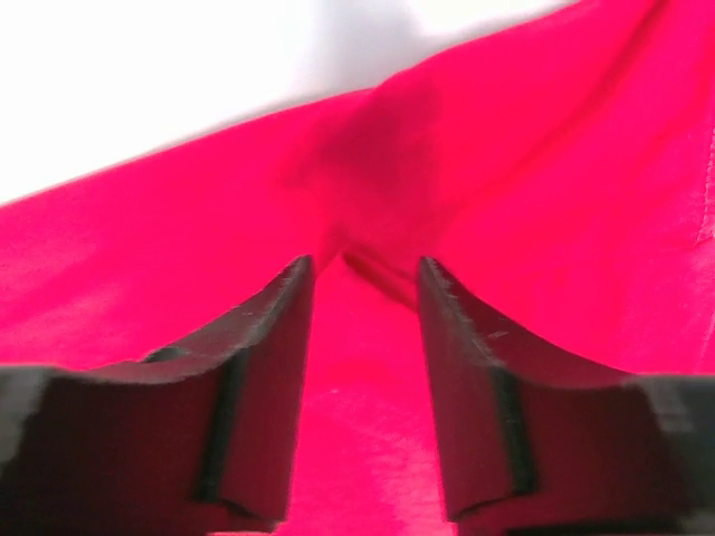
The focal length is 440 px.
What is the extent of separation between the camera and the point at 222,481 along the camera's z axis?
0.070m

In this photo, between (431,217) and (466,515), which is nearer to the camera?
(466,515)

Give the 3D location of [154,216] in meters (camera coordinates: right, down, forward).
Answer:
(-0.092, -0.024, 0.203)

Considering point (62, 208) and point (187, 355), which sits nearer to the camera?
point (187, 355)

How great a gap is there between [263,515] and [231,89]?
16.2cm

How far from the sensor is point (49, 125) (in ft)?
0.661

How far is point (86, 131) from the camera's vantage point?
0.199 metres

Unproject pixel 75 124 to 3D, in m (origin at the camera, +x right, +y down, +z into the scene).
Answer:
(-0.126, -0.066, 0.199)

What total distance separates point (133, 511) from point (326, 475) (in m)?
0.184

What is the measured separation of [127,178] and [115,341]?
0.086 meters

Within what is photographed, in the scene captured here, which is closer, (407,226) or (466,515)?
(466,515)

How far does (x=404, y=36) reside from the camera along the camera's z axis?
17.1 centimetres

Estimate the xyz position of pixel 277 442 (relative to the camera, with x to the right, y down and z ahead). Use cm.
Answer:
(-1.7, 4.0, 9.9)

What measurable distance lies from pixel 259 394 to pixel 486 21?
15.9cm

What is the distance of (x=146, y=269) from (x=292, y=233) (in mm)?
75

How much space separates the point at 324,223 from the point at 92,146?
11.3 centimetres

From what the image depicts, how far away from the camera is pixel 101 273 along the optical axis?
0.700ft

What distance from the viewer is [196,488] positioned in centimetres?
6.2

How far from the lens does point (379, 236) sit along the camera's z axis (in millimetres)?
183

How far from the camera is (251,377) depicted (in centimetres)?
8.0

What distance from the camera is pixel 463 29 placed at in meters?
0.167
